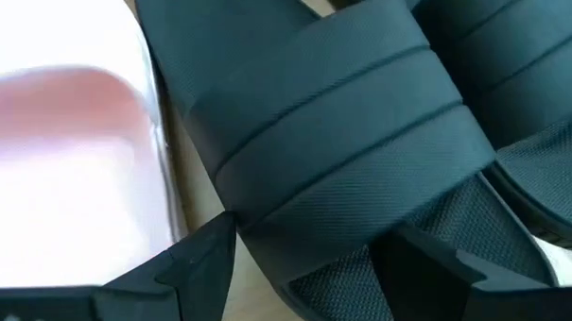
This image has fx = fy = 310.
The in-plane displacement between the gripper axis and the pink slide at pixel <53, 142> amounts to four inches to the left and one inch up.
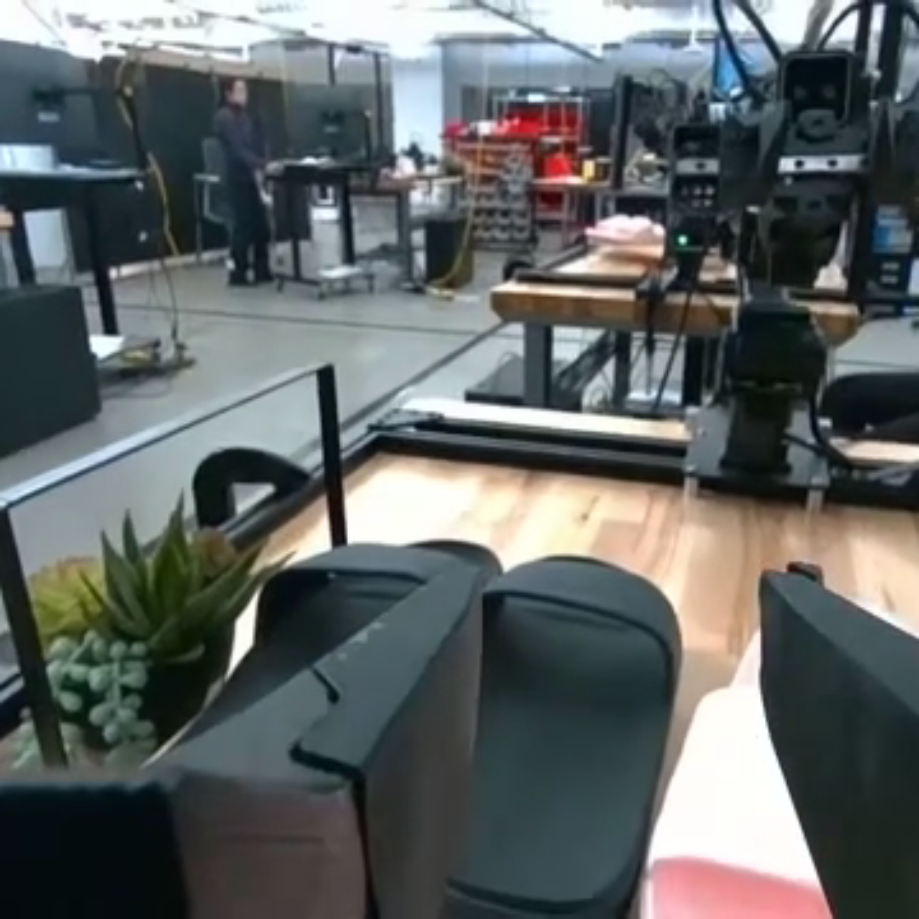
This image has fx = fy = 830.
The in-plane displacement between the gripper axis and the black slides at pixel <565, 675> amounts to zero inches to the left and six inches down.
